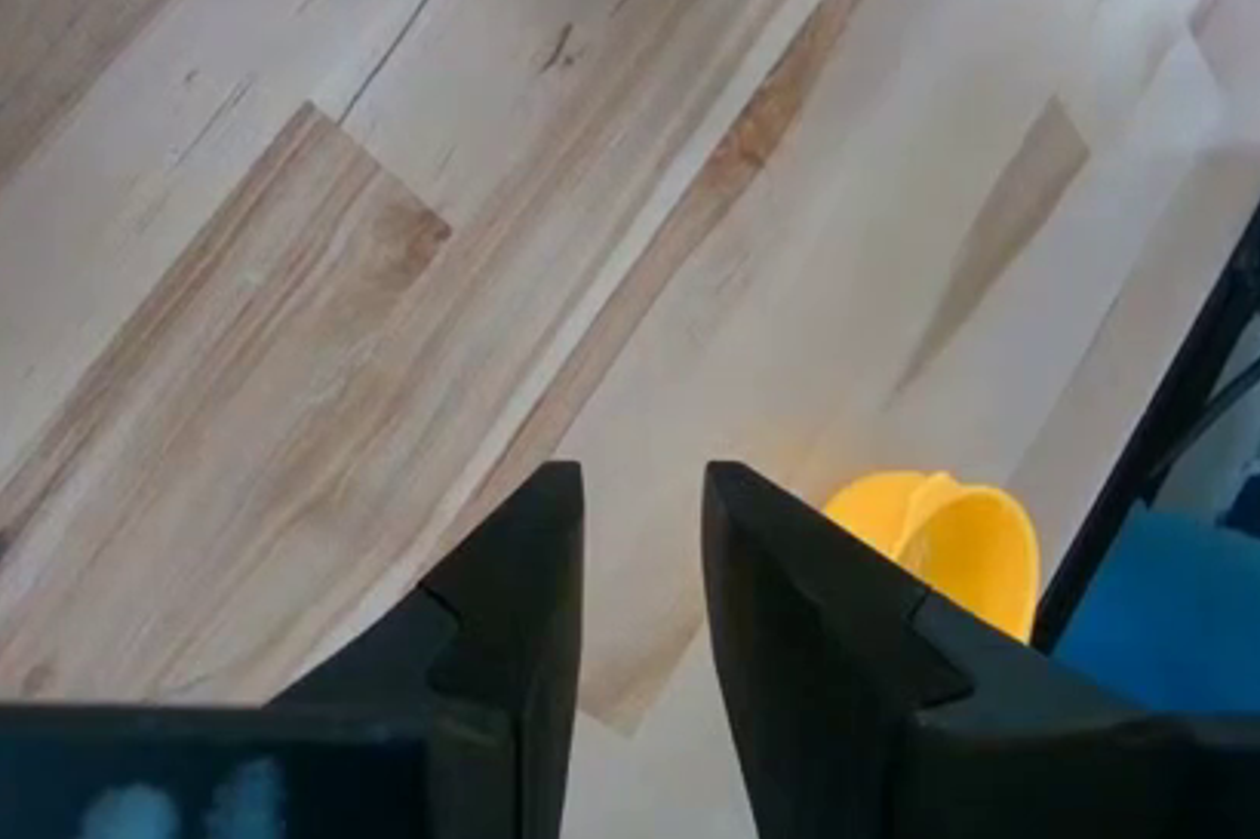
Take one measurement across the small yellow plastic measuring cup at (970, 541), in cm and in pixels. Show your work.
Physical span: about 5.8 cm
Edge pixels: (871, 476), (1036, 584)
Span in the image = sqrt((1036 - 871)^2 + (584 - 476)^2) = 197 px
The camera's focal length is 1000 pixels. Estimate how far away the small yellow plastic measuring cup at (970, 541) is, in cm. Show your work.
Depth = focal length * physical span / span in the image = 1000 * 5.8 / 197 = 29.4 cm
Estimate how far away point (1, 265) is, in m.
0.18
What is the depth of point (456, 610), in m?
0.07
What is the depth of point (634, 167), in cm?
25.2
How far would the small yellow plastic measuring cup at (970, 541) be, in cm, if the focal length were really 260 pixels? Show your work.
Depth = focal length * physical span / span in the image = 260 * 5.8 / 197 = 7.7 cm
